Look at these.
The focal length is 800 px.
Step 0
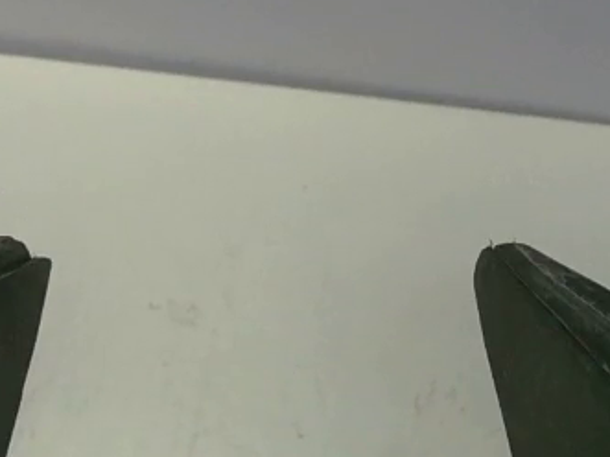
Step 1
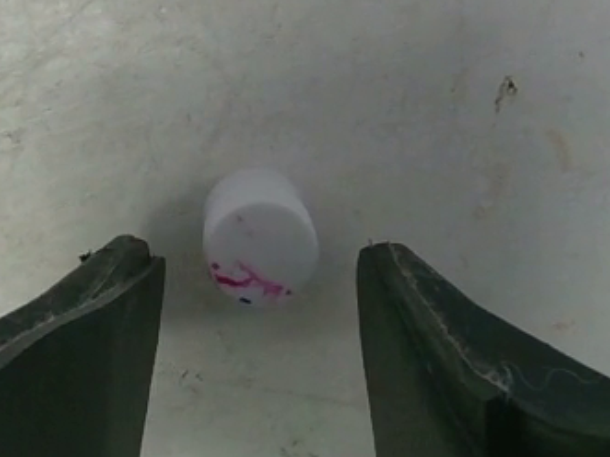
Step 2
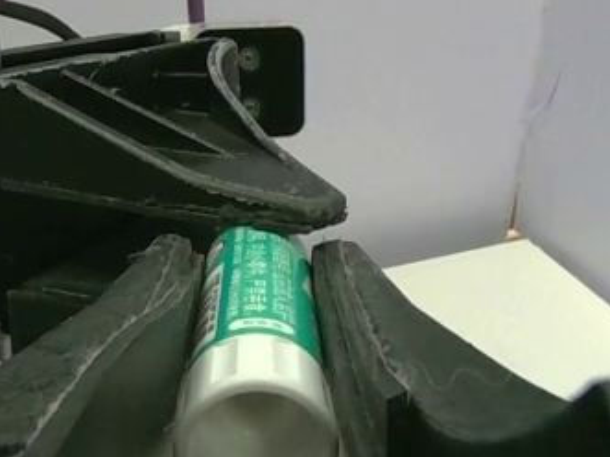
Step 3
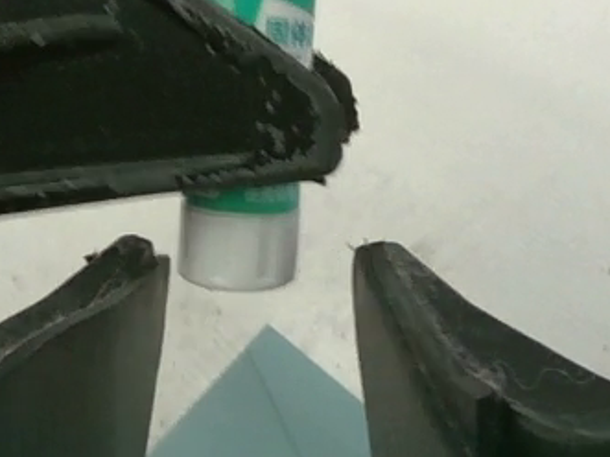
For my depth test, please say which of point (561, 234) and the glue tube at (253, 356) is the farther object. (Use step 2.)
point (561, 234)
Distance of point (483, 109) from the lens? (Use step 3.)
approx. 19.7 inches
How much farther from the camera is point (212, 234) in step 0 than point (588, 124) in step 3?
4.6 inches
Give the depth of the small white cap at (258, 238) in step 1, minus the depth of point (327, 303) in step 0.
-17.2 inches
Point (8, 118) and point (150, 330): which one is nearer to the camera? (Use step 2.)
point (150, 330)
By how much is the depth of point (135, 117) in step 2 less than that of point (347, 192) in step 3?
12.4 inches
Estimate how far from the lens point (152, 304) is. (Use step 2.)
approx. 4.2 inches
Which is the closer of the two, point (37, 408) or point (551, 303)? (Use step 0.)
point (551, 303)
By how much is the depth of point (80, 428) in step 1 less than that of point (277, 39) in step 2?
7.2 inches
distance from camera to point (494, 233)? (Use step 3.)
approx. 18.2 inches
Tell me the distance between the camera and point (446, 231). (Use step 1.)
approx. 6.5 inches
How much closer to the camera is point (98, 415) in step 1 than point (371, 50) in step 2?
24.2 inches
